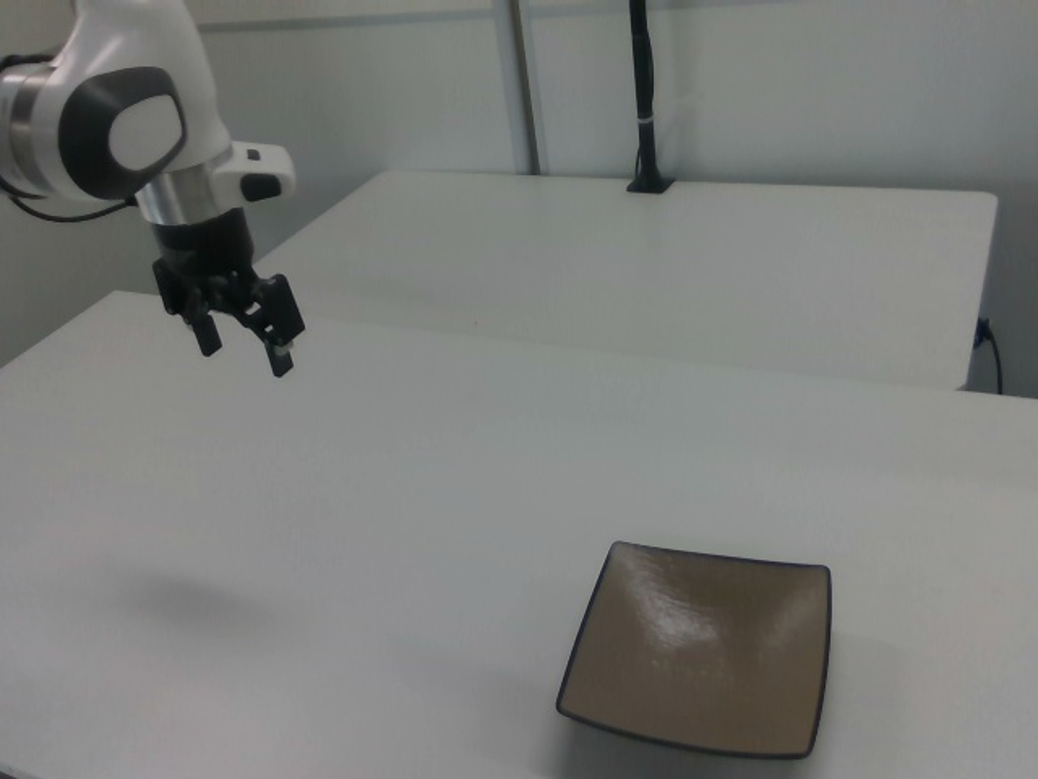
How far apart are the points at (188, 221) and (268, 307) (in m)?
0.098
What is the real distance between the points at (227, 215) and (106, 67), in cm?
17.4
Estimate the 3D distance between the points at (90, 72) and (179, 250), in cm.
18.3
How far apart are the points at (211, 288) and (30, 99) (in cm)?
24.3
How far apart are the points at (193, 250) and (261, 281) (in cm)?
6.3
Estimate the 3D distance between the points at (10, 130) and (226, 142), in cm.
17.2
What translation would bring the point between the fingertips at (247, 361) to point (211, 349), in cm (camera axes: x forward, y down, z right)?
1.5, -1.2, -3.9
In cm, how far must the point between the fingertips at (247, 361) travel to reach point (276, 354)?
5.7
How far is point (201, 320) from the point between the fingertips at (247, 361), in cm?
5.8
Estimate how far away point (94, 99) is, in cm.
68.5
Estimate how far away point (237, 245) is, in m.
0.858
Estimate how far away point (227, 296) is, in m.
0.884
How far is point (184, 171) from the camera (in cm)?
79.2
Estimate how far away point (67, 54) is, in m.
0.705
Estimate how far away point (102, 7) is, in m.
0.717
